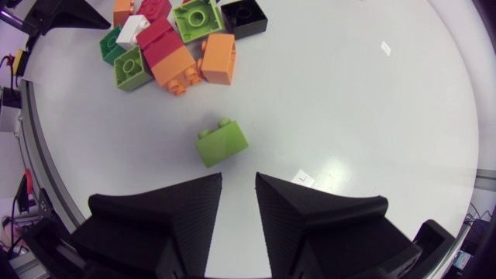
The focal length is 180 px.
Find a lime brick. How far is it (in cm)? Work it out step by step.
Pixel: (221, 143)
Opposite edges: (199, 153), (241, 130)
Apparent size = √((241 - 199)² + (153 - 130)²) = 48 px
True size ≈ 3.1 cm
Depth = focal length × true size / apparent size = 180 × 3.1 / 48 = 11.6 cm
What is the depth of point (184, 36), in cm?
11.7
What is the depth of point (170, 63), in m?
0.115
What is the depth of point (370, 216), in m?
0.038
